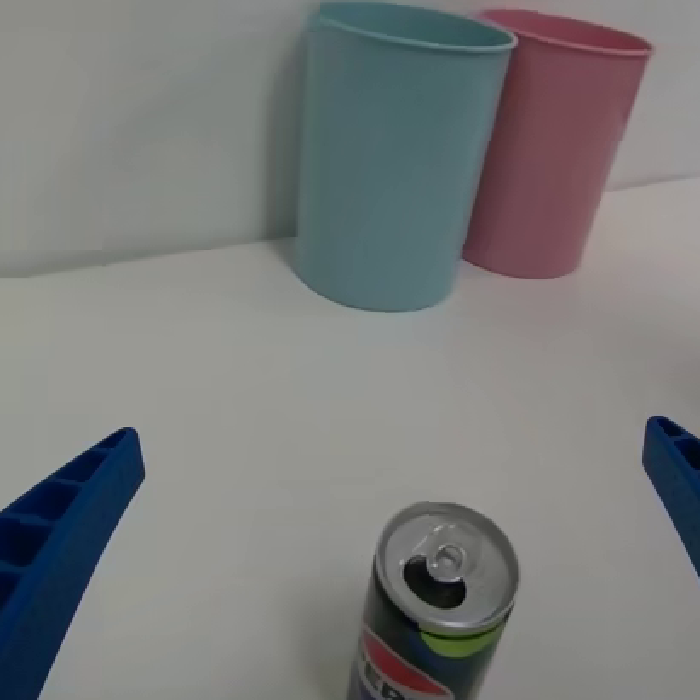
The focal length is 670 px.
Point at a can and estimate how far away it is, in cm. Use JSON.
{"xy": [436, 600], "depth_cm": 22.8}
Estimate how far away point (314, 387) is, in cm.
46.4
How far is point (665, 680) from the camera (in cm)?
31.0
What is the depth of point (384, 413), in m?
0.450
